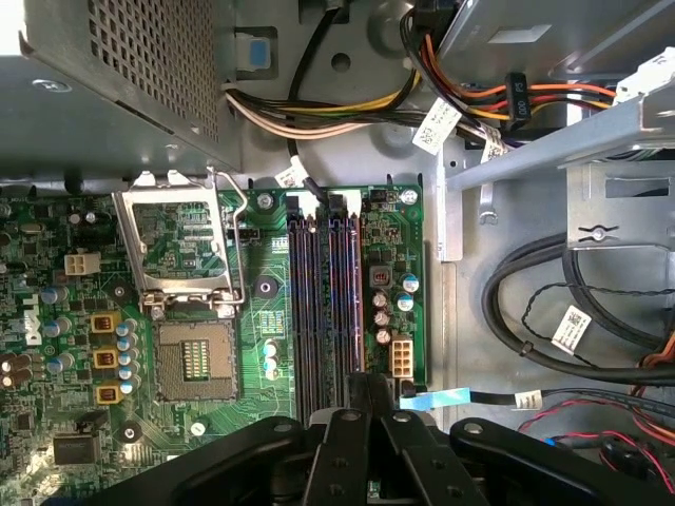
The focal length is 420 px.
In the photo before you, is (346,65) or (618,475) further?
(346,65)

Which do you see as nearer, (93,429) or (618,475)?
(618,475)

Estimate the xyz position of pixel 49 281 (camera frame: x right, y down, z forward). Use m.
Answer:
(-0.149, 0.013, 0.212)

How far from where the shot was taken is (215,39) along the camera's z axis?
0.587 ft

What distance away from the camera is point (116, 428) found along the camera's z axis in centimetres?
21.8

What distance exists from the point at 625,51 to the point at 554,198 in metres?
0.076

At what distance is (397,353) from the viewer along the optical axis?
208 mm

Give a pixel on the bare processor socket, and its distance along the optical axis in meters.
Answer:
(195, 357), 0.215 meters

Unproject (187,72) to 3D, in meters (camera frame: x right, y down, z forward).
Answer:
(-0.052, -0.064, 0.143)

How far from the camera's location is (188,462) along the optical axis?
0.089 m

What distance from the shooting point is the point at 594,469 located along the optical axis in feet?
0.284

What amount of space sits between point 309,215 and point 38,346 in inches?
6.23

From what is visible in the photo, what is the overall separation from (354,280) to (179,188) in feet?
0.292

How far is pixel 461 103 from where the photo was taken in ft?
0.579

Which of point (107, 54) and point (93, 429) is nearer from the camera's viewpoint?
point (107, 54)

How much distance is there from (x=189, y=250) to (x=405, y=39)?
0.140 metres

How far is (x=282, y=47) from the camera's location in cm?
21.4

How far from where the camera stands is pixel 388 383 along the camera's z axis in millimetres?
142
